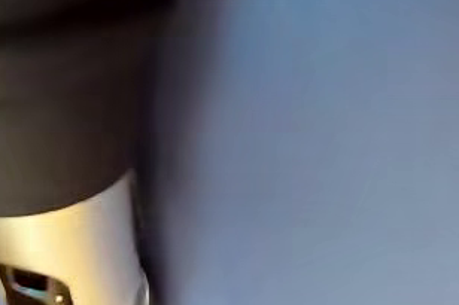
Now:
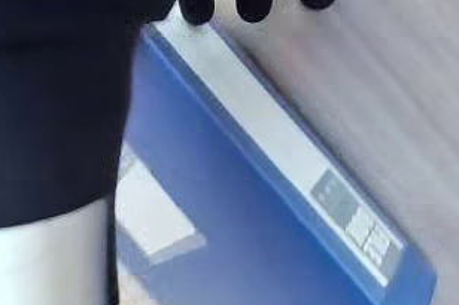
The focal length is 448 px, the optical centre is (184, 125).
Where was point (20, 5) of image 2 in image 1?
on the gripper
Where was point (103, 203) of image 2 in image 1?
on the gripper
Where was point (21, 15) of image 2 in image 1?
on the gripper
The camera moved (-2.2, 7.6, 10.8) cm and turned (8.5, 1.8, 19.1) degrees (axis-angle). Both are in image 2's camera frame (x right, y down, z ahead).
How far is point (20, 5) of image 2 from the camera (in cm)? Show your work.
Match in image 1: it moves with the camera, so can't triangulate
Estimated depth ≈ 4.7 cm
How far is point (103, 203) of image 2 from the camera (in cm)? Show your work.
Match in image 1: it moves with the camera, so can't triangulate
Estimated depth ≈ 6.5 cm
